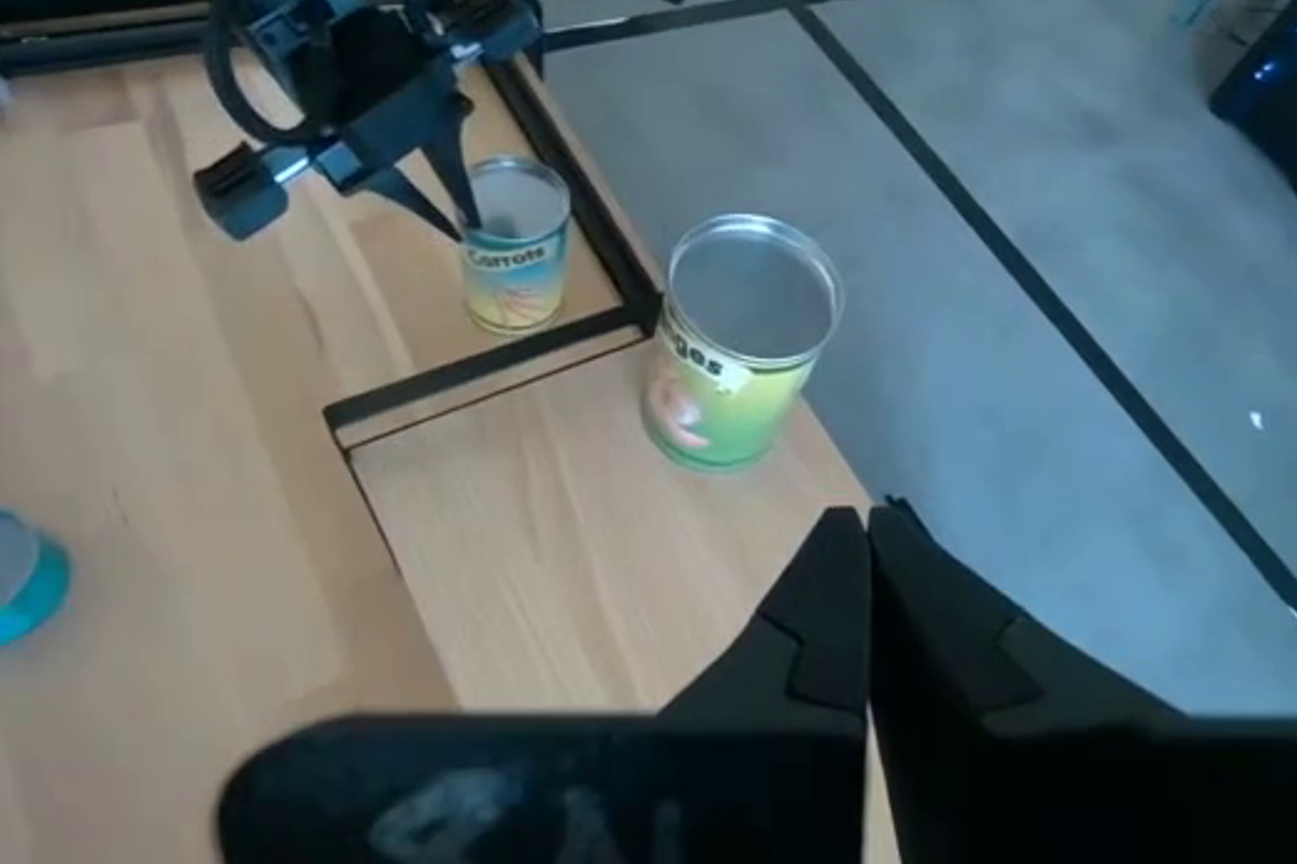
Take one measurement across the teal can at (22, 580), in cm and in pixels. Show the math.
Real size ~ 5.7 cm
Opposite edges: (22, 519), (22, 636)
Size in the image = 636 - 519 = 117 px
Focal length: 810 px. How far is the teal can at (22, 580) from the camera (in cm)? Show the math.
Depth = focal length * real size / size in the image = 810 * 5.7 / 117 = 39.5 cm
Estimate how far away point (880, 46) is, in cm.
223.9
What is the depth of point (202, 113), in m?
0.57
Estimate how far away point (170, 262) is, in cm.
51.2
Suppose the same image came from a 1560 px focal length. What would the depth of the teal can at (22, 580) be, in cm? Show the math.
Depth = focal length * real size / size in the image = 1560 * 5.7 / 117 = 76.0 cm
